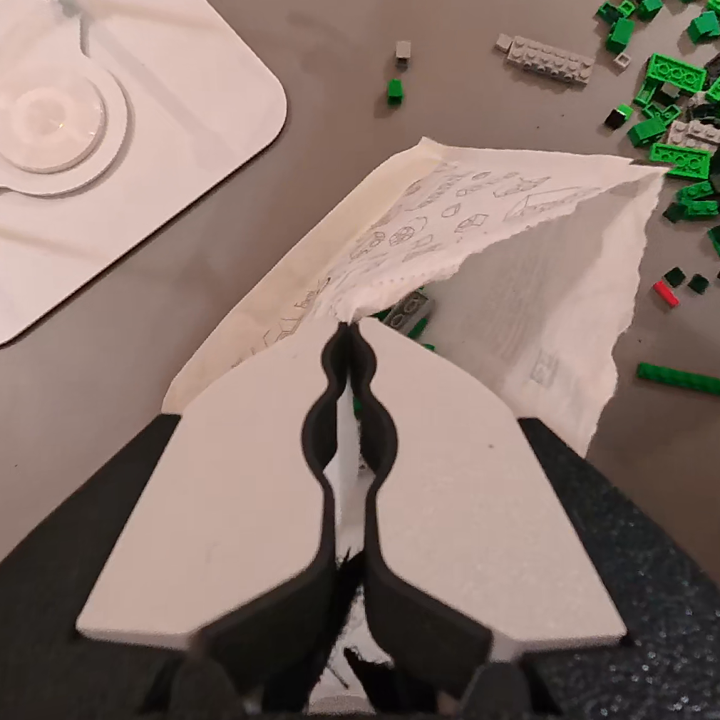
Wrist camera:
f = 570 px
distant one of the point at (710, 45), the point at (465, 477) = The point at (710, 45)
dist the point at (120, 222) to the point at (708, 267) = 320 millimeters
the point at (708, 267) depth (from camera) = 320 millimeters
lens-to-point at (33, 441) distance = 287 millimeters
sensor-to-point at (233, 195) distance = 315 millimeters
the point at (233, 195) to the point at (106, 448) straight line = 150 millimeters
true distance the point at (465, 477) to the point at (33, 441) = 274 millimeters
